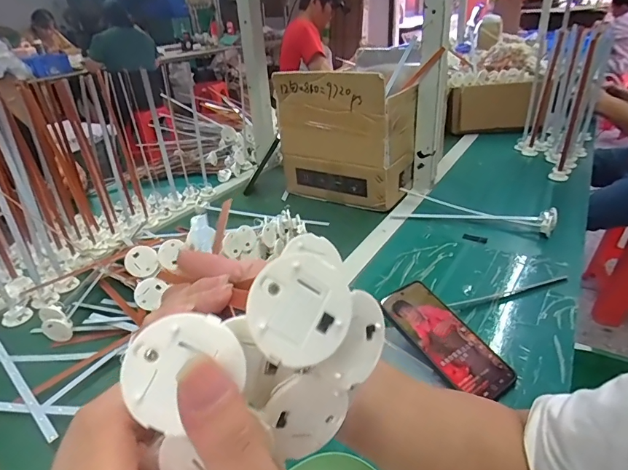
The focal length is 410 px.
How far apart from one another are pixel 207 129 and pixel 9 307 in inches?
28.66

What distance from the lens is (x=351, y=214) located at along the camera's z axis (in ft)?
2.894

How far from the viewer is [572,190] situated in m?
0.949

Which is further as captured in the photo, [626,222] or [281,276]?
[626,222]

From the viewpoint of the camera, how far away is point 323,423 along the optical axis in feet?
0.554

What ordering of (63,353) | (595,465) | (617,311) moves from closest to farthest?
(595,465)
(63,353)
(617,311)

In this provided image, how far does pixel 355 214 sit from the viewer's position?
2.884 feet

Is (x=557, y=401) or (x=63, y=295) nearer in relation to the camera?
(x=557, y=401)

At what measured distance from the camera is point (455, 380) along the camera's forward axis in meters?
0.451

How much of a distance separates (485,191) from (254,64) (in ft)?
2.201

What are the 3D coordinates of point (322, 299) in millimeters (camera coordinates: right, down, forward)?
(3, 23, 147)

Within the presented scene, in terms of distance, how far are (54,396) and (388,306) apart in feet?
1.352

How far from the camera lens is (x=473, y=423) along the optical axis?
0.938 ft

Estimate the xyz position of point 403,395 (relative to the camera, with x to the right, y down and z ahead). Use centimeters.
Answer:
(5.7, 10.2, 26.0)

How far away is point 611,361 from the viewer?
991mm

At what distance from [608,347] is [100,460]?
1854 millimetres

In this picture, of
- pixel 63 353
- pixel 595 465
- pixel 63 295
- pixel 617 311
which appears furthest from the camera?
pixel 617 311

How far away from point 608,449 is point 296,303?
0.764ft

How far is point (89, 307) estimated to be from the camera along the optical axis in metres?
0.631

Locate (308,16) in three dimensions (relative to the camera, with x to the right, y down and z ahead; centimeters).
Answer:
(-2.9, -118.1, 219.9)

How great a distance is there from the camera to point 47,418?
450mm

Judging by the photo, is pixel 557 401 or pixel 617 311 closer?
pixel 557 401

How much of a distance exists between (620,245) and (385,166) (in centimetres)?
156.1
